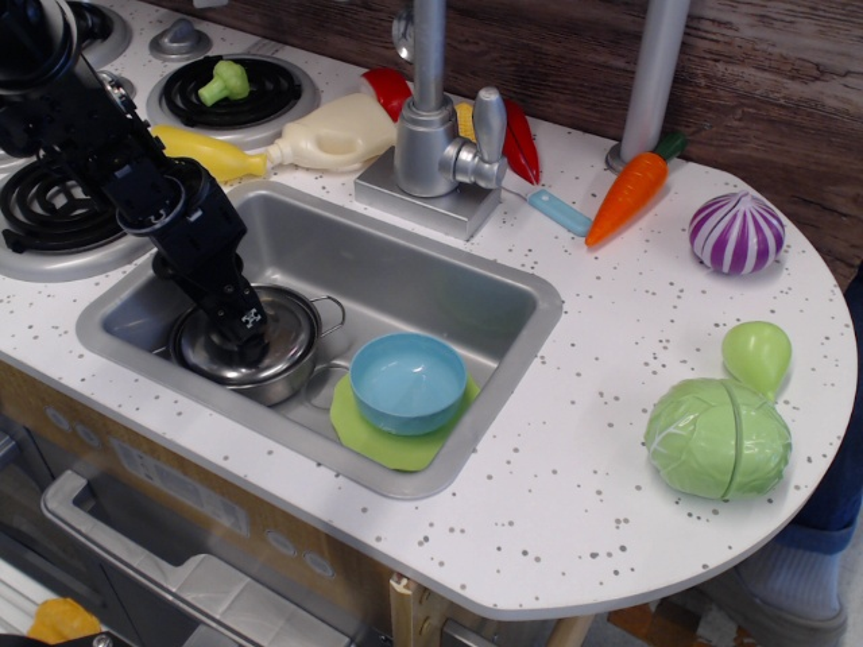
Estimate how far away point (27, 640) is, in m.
0.257
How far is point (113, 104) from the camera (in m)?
0.371
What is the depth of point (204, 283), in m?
0.464
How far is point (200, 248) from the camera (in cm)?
46.5
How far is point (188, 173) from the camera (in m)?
0.454
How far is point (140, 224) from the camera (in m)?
0.436
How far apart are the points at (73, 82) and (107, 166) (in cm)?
8.0
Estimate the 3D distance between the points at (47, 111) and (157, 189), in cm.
8.8
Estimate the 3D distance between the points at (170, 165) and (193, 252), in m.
0.052
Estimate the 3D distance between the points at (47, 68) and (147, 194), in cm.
11.5
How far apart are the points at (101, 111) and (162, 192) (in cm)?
6.8
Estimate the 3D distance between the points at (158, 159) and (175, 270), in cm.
7.0
